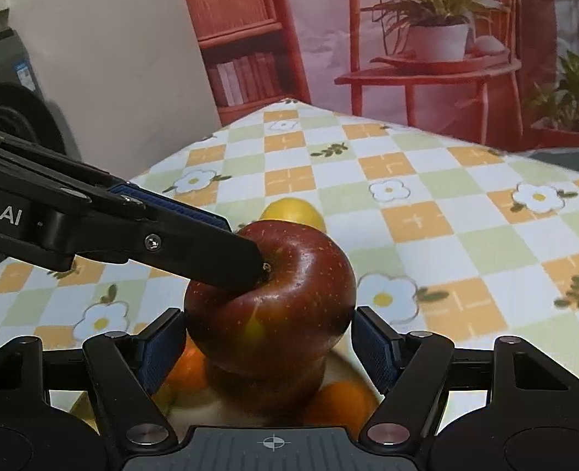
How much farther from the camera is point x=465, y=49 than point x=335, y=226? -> About 16.6 inches further away.
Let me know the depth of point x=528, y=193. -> It's 14.2 inches away.
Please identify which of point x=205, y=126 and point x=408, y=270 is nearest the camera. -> Point x=408, y=270, by the look of it.
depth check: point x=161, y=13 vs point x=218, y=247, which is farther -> Point x=161, y=13, it's more distant.
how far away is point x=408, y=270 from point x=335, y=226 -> That's roughly 3.5 inches.
